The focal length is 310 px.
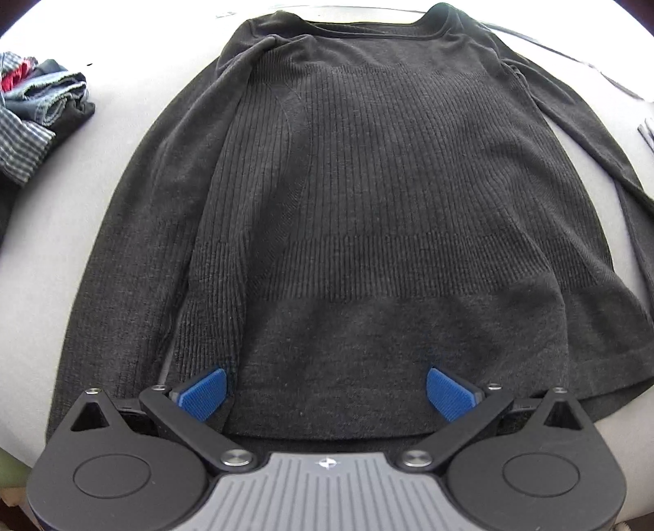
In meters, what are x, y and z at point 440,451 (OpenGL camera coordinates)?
(0.027, -0.037, -0.063)

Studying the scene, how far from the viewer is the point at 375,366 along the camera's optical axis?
0.499ft

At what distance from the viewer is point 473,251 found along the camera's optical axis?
6.62 inches

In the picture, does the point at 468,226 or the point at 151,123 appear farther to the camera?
the point at 151,123

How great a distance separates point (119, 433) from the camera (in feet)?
0.198

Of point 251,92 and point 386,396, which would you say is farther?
point 251,92

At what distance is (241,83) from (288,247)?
19.3 centimetres

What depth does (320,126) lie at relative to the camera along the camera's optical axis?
0.211 meters

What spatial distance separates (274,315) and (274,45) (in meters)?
0.308

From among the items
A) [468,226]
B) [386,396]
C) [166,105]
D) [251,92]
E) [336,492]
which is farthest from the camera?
[166,105]

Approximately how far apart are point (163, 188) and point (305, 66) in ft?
0.615

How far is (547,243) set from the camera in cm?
16.8

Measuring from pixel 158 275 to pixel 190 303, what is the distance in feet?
0.128

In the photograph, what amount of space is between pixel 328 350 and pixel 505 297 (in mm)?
107

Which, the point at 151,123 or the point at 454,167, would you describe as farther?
the point at 151,123

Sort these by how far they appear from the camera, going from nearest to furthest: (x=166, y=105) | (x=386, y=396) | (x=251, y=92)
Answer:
(x=386, y=396), (x=251, y=92), (x=166, y=105)

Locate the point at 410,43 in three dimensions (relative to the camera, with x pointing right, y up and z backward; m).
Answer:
(0.105, 0.314, -0.274)

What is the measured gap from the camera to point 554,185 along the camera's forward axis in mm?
187

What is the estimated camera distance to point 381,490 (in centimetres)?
5.1

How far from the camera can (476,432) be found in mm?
68

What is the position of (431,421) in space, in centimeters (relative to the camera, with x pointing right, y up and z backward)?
(5.3, -6.3, -13.9)

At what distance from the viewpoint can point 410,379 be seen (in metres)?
0.149

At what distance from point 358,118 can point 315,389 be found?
199mm
